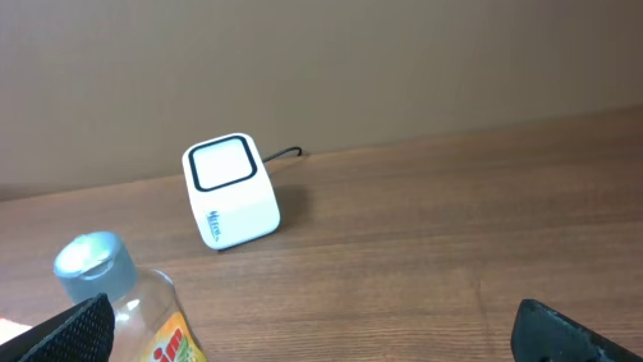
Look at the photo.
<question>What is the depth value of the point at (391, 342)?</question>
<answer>31.5 centimetres</answer>
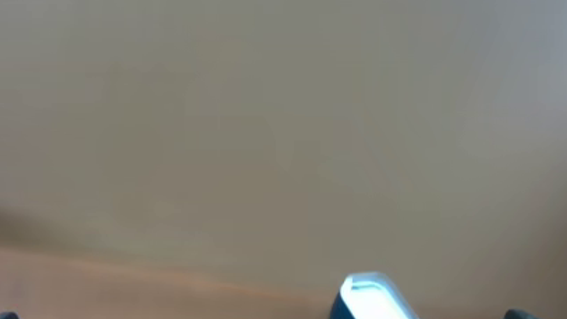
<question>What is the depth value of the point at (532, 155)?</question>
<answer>74.5 centimetres</answer>
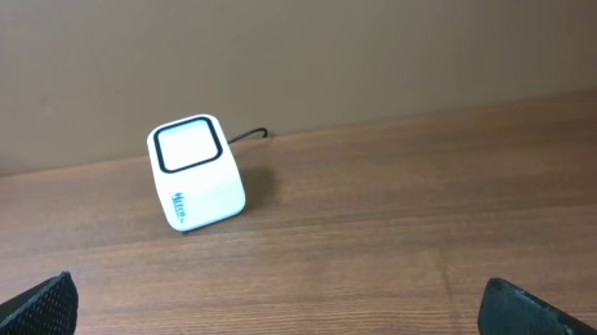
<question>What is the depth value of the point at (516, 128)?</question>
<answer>53.6 centimetres</answer>
